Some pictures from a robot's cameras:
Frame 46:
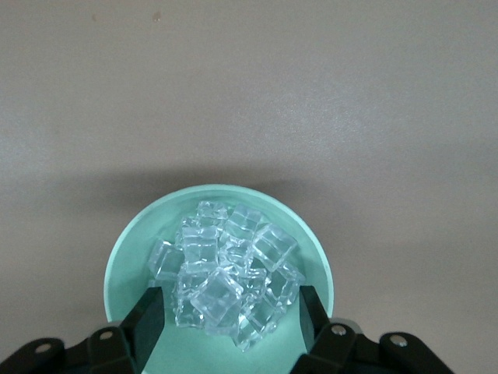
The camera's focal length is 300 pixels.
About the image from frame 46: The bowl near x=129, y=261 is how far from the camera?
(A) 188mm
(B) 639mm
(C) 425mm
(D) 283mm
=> (A) 188mm
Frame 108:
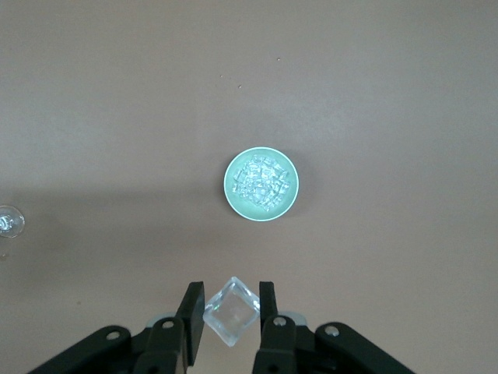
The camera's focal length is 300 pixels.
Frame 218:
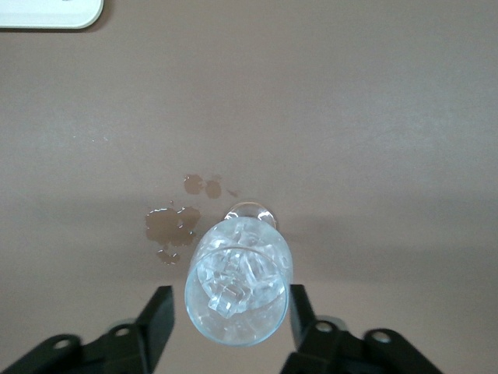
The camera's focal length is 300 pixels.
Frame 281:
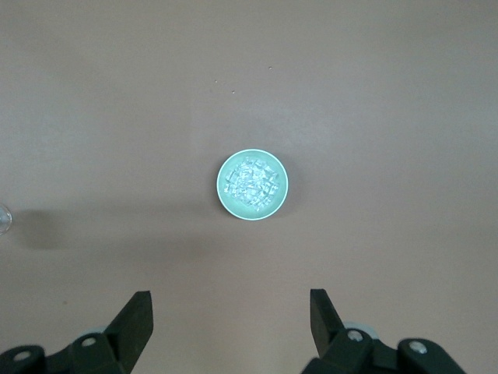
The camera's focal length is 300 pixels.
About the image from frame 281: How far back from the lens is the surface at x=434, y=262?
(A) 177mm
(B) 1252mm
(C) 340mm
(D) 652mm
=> (D) 652mm
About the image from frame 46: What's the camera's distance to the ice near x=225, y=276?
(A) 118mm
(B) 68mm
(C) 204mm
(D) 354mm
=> (C) 204mm
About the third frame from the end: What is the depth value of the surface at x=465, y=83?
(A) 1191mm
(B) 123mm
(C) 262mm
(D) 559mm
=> (D) 559mm
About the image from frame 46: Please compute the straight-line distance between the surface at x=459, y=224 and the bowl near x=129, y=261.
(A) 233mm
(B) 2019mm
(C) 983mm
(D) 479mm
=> (A) 233mm
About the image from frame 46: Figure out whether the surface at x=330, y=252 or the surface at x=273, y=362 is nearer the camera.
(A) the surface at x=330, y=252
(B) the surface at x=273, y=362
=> (B) the surface at x=273, y=362
